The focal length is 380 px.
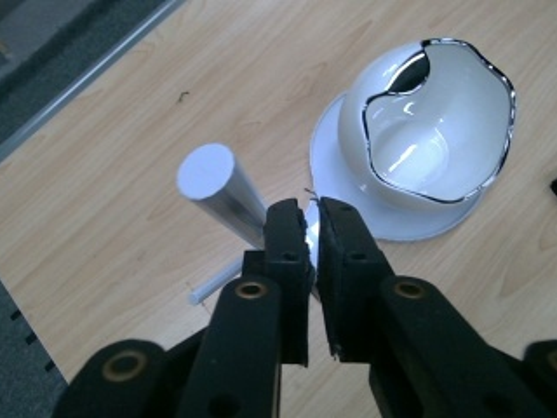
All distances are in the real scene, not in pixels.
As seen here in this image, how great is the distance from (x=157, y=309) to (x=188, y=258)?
0.056 m

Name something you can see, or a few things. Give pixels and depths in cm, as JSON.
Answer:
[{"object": "shiny bowl", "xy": [432, 122], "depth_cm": 35.9}]

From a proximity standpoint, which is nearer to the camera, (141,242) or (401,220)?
(401,220)

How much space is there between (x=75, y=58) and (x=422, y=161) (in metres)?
1.187

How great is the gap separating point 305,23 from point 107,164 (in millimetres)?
270

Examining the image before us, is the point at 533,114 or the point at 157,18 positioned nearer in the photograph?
the point at 533,114

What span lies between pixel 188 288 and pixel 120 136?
0.611 feet

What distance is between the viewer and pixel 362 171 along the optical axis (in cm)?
28.9

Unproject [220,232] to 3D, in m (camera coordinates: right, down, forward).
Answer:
(-0.058, 0.023, 0.373)

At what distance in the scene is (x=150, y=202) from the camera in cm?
38.8

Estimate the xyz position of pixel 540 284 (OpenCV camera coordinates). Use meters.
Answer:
(0.228, 0.066, 0.331)

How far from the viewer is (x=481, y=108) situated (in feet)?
1.044

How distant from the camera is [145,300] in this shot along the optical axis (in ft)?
1.190

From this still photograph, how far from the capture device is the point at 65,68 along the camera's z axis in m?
1.147

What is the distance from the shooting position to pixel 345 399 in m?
0.324

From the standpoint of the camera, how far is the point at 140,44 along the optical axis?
1.440 ft

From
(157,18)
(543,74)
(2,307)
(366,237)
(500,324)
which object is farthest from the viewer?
(157,18)

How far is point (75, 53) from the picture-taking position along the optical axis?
1158 mm
